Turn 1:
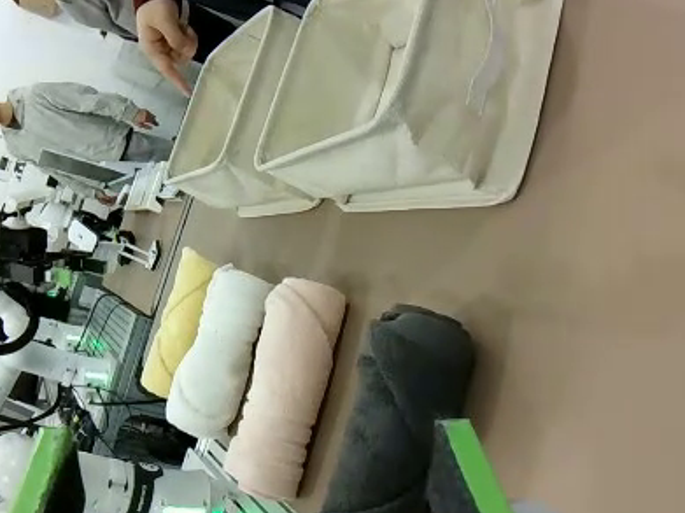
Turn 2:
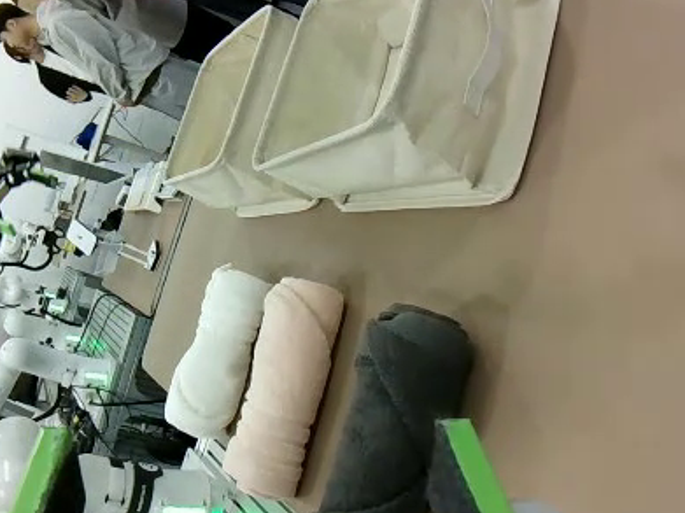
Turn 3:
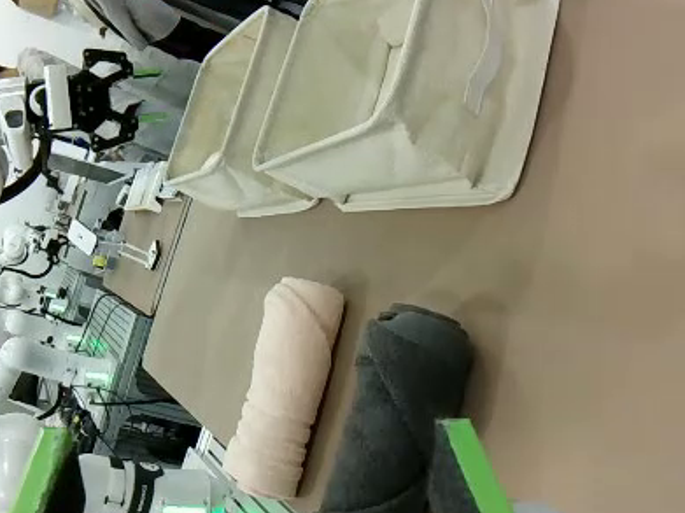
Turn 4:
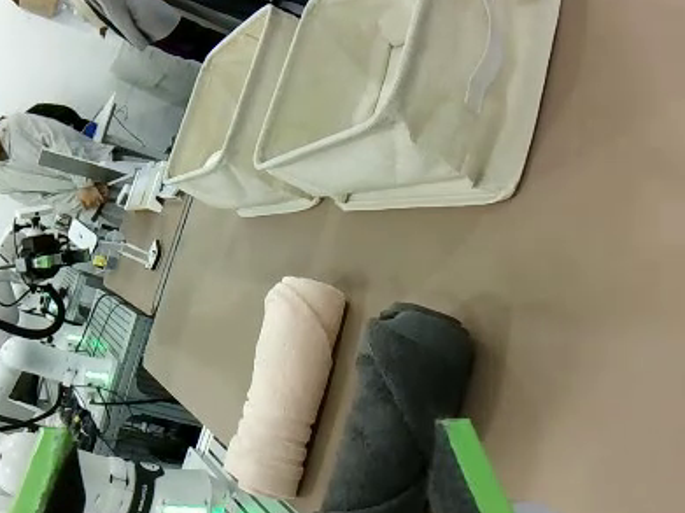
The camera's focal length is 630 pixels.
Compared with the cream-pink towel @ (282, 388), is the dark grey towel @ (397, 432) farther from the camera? No
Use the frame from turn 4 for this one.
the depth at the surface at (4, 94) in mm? 4120 mm
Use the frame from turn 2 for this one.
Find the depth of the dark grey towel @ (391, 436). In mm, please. 421 mm
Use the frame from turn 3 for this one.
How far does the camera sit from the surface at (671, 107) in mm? 374 mm
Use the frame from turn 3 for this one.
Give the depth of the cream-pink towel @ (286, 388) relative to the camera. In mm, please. 588 mm
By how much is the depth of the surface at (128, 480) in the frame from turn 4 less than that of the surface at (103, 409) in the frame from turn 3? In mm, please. 1034 mm
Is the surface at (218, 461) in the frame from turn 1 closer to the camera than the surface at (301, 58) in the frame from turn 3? No
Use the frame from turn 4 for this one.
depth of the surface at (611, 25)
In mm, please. 439 mm
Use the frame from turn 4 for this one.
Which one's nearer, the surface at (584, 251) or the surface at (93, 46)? The surface at (584, 251)
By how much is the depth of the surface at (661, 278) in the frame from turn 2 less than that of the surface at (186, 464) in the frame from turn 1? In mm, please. 844 mm
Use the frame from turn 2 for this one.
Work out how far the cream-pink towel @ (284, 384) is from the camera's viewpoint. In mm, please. 589 mm
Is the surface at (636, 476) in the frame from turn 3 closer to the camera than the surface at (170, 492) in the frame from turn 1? Yes
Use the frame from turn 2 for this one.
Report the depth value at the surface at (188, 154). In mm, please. 947 mm
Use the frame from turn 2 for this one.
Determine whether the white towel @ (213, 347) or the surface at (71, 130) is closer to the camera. The white towel @ (213, 347)
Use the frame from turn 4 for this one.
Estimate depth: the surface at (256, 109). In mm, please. 708 mm
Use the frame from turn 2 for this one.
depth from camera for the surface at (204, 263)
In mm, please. 1098 mm
